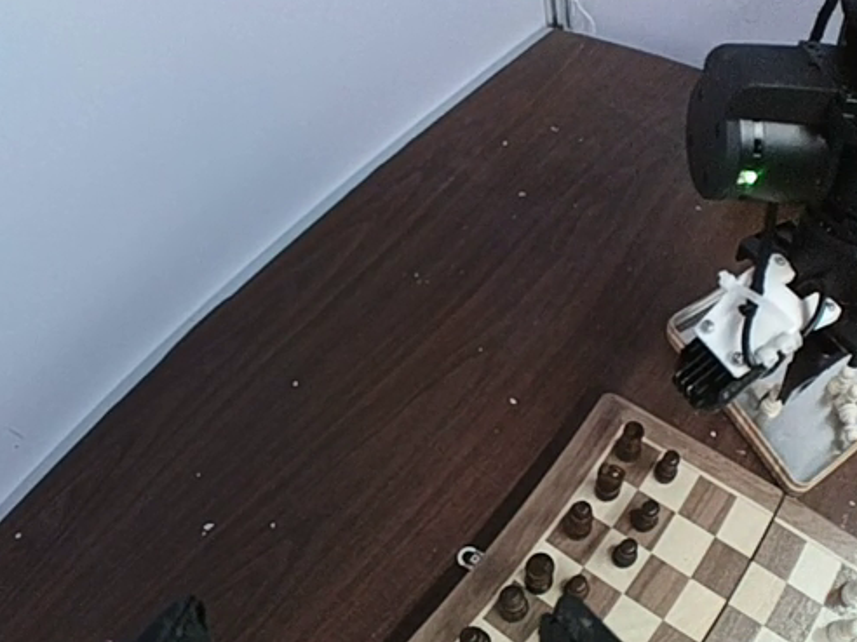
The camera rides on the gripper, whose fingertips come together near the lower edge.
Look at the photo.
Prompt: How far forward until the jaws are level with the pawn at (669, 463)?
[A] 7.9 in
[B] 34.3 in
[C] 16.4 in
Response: [A]

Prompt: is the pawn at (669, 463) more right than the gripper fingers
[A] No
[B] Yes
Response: [B]

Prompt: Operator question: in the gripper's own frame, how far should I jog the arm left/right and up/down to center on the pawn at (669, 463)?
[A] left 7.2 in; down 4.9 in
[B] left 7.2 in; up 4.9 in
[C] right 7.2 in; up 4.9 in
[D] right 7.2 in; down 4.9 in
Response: [D]

